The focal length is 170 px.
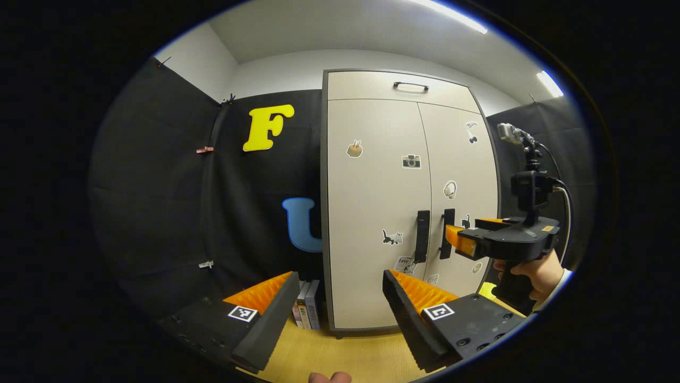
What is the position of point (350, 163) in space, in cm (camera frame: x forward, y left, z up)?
(39.8, -2.6, 8.3)

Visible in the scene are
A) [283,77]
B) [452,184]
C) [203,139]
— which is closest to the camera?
[452,184]

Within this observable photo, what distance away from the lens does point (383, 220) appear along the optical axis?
392mm

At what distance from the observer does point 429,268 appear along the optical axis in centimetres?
37.3

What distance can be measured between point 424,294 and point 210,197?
3.268 feet

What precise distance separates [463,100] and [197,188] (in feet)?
4.102

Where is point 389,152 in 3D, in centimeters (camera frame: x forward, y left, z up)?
(39.4, -12.2, 11.7)

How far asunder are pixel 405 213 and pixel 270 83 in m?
1.199

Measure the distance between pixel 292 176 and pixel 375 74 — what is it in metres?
0.632

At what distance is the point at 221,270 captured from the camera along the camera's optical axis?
2.356ft

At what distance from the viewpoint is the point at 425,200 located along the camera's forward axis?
1.256ft

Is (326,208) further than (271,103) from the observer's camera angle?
No

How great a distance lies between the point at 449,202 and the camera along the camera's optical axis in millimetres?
371

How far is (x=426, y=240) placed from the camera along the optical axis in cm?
34.4

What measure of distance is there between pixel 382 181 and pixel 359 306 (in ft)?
1.356

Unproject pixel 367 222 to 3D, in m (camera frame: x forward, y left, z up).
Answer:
(0.394, -0.067, -0.077)

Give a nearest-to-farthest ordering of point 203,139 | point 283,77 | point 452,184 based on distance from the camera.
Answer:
point 452,184 → point 203,139 → point 283,77

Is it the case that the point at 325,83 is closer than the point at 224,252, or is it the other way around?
the point at 325,83

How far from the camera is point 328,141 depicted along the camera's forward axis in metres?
0.401

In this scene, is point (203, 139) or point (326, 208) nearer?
point (326, 208)

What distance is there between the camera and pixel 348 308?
15.69 inches

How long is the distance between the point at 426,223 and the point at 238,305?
379mm

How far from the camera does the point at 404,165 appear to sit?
390 millimetres
